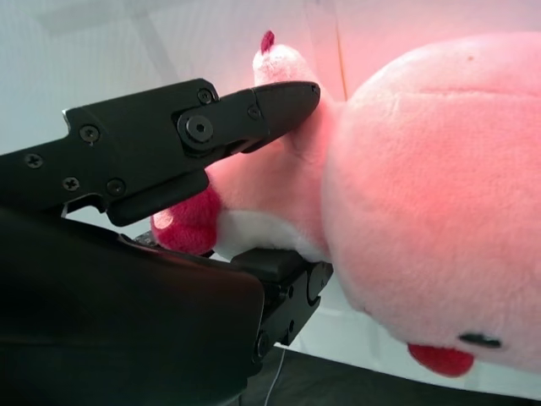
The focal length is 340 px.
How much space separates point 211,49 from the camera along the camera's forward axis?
159mm

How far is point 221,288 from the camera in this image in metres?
0.076

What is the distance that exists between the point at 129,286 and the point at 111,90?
178 millimetres

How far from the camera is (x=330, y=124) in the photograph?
112mm

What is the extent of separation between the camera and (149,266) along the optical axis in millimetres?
65

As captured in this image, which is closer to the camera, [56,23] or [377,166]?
[377,166]

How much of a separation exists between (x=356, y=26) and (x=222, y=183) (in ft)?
0.269

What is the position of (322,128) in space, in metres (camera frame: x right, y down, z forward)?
(0.017, -0.026, 0.112)

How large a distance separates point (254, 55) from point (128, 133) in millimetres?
101

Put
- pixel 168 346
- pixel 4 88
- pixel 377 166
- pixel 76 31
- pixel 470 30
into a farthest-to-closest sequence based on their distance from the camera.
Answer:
pixel 4 88
pixel 76 31
pixel 470 30
pixel 377 166
pixel 168 346

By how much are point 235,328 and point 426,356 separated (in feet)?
0.174

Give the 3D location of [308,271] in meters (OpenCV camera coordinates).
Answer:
(0.013, 0.024, 0.120)

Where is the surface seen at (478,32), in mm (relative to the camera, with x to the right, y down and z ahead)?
(74, -63, 120)

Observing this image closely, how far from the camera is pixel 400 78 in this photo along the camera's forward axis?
0.095 metres

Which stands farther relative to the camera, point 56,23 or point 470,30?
point 56,23

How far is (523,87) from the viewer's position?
81mm

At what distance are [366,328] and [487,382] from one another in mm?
117

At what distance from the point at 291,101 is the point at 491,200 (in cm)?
6.0

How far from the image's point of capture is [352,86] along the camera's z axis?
0.149m

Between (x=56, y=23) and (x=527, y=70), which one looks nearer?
(x=527, y=70)

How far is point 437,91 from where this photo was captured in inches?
3.47

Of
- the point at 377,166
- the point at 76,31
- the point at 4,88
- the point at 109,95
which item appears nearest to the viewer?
the point at 377,166

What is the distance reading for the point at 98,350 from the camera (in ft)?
0.189
